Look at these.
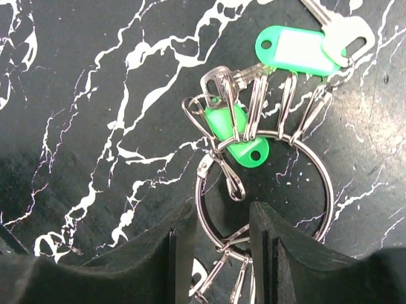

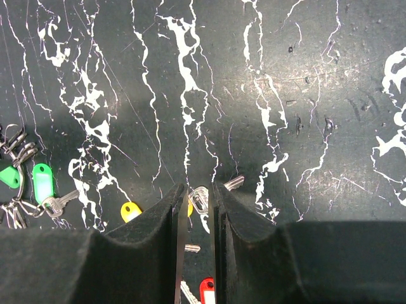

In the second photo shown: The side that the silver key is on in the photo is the left.
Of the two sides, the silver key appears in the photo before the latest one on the right.
